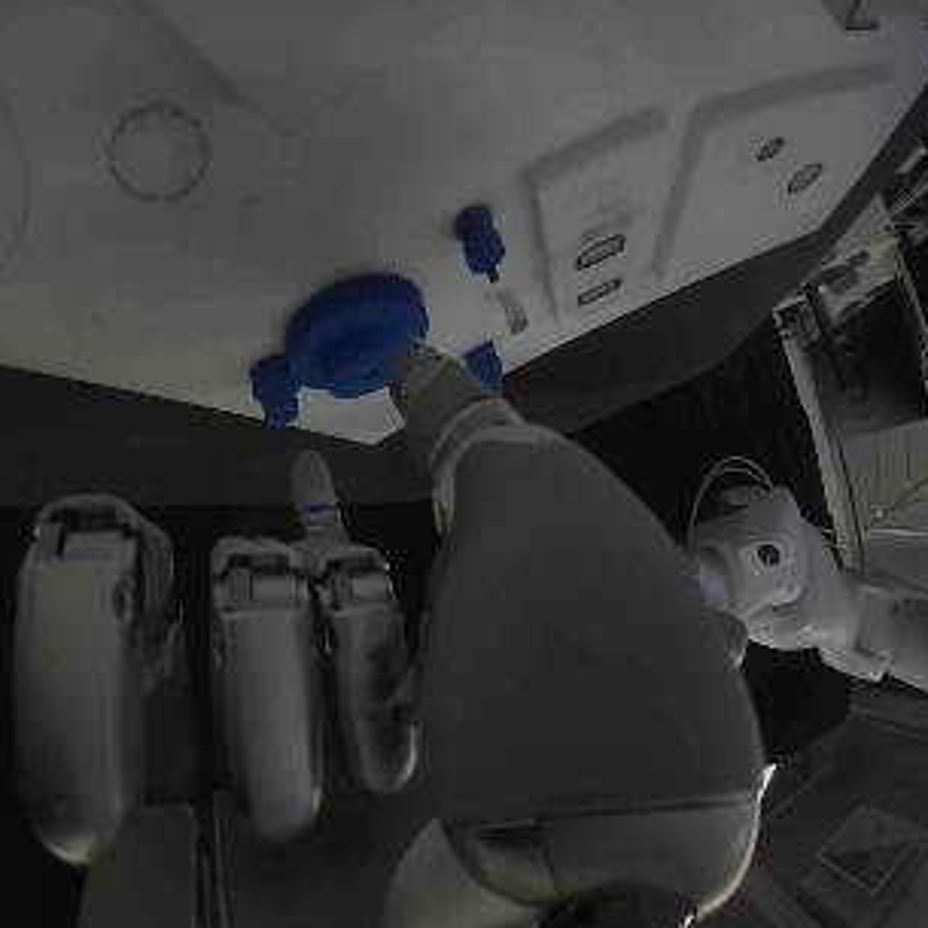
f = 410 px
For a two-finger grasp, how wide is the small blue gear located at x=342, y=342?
0.058 m
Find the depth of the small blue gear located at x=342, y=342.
0.154 m
